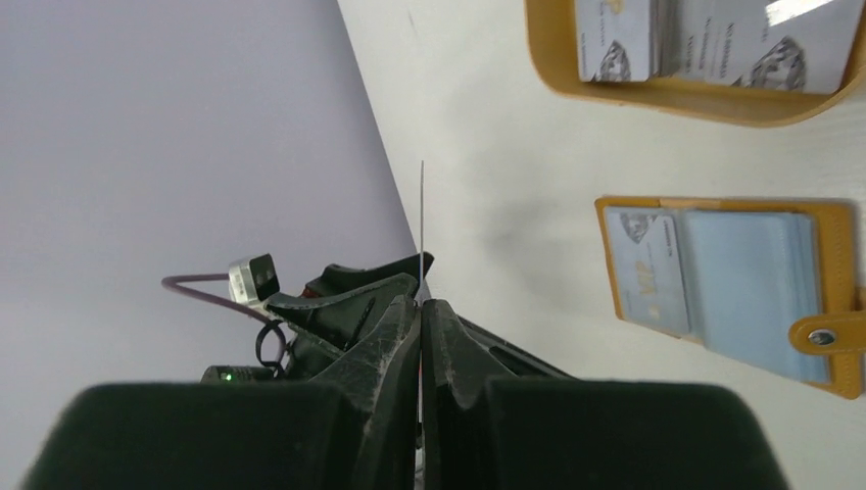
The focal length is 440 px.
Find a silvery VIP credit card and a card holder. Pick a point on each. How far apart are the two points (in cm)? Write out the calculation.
Silvery VIP credit card: pixel (641, 227), depth ≈ 30.6 cm
Card holder: pixel (768, 336), depth ≈ 24.7 cm
Gap across the image ≈ 7.8 cm
Depth gap = 30.6 − 24.7 = 5.9 cm
Straight-line distance = √(gap across the image² + depth gap²) = √(7.8² + 5.9²) = 9.8 cm
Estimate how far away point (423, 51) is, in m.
0.525
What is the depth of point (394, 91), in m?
0.659
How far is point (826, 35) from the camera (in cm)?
17.9
